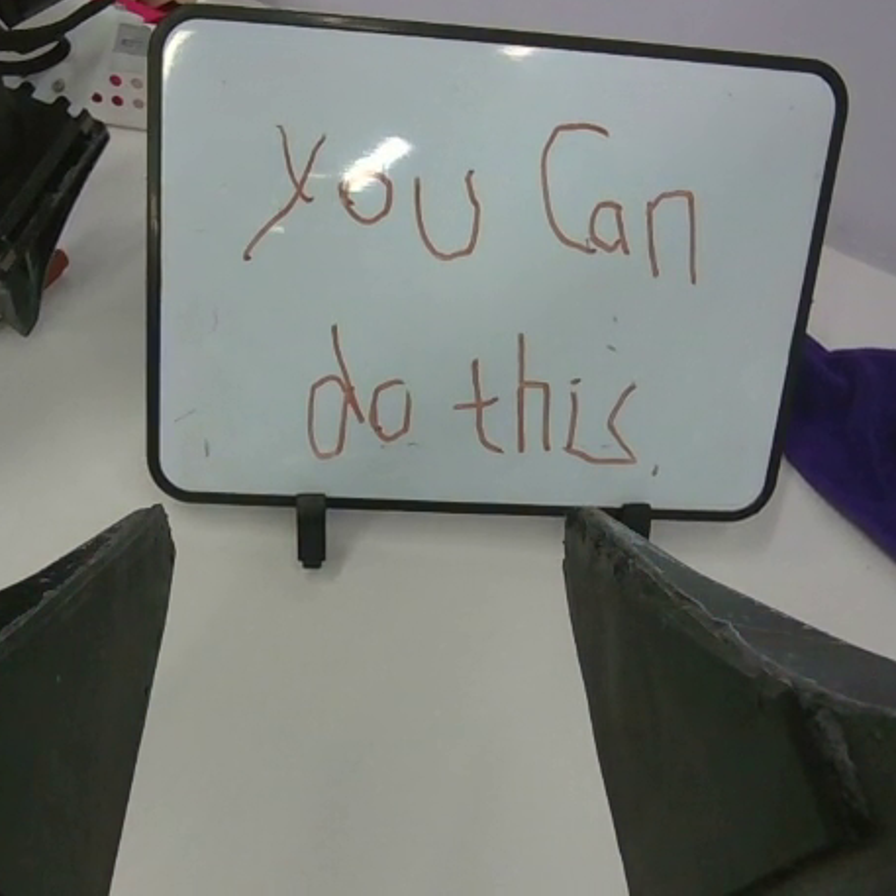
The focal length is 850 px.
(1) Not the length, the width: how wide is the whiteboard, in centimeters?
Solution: That'd be about 20.7 centimeters.
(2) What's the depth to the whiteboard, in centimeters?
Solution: 36.6 centimeters.
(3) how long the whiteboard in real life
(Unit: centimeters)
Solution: About 29.6 centimeters.
